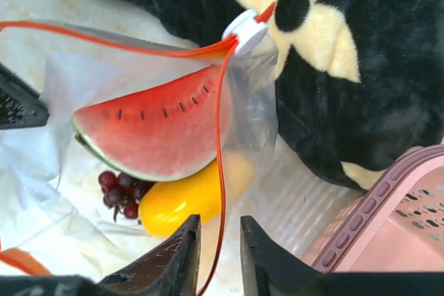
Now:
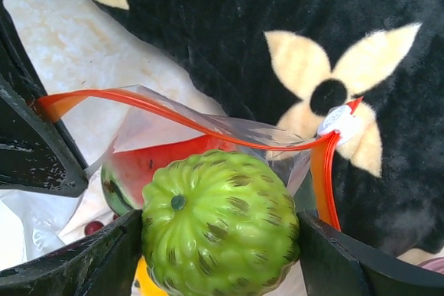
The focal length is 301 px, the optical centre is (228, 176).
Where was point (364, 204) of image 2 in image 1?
[349, 113]
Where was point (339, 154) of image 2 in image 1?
[314, 68]
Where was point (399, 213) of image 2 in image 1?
[386, 114]
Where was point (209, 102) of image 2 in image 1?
[186, 44]
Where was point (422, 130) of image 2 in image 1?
[398, 19]
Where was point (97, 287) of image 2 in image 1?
on the gripper
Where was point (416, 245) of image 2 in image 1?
[413, 143]
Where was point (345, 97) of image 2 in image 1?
[308, 5]
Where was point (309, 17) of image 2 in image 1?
out of view
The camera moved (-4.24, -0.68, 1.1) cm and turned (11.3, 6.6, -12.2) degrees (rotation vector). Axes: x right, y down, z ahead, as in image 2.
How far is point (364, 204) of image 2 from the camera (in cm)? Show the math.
Match in image 1: (349, 113)
Lens distortion: small
With the camera's turn undone = (349, 113) rotated by (-11.3, -6.6, 12.2) degrees = (313, 196)
Shift in x = 313 - 364 = -51 px
Pixels from centre = 313 - 228 = 85 px
Depth = (focal length × move right - pixels from centre × move ahead) / shift = (301 × (-4.24) - 85 × 1.1) / (-51) = (-1276.24 - 93.5) / (-51) = -1369.74 / (-51) = 26.9 cm
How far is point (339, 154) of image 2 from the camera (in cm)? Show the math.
Match in image 1: (314, 68)
Lens distortion: small
With the camera's turn undone = (314, 68) rotated by (-11.3, -6.6, 12.2) degrees = (288, 148)
Shift in x = 288 - 339 = -51 px
Pixels from centre = 288 - 228 = 60 px
Depth = (focal length × move right - pixels from centre × move ahead) / shift = (301 × (-4.24) - 60 × 1.1) / (-51) = (-1276.24 - 66) / (-51) = -1342.24 / (-51) = 26.3 cm
